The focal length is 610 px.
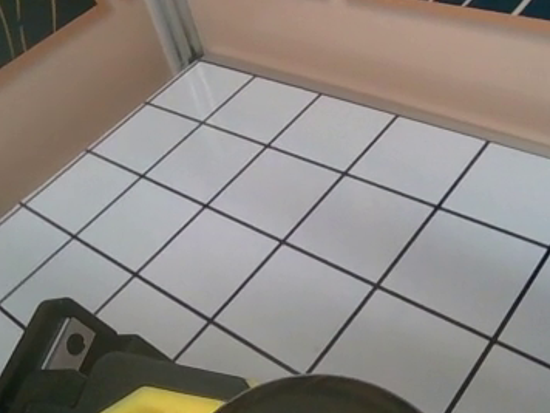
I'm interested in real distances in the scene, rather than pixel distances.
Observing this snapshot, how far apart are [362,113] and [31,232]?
376mm

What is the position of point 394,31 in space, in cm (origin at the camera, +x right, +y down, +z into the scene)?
(12.1, -17.6, 63.0)

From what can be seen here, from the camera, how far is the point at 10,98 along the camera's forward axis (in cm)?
70.1

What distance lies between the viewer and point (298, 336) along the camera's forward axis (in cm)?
48.2

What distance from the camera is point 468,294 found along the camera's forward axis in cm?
47.8

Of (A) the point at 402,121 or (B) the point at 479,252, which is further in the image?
(A) the point at 402,121

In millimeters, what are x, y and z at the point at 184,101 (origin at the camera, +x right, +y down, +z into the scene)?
(-112, -129, 759)

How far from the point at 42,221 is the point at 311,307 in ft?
1.067

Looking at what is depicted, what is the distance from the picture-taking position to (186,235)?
1.931ft

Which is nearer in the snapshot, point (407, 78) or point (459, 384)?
point (459, 384)

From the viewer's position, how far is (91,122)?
787 millimetres

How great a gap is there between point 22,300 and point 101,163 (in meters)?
0.196

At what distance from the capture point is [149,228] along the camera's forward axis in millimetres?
609

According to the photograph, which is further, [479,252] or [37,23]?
[37,23]

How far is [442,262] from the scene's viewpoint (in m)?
0.505

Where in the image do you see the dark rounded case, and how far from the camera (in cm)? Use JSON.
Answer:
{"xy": [377, 407], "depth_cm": 9.8}

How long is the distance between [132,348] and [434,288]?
36.2cm

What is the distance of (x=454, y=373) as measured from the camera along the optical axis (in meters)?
0.434
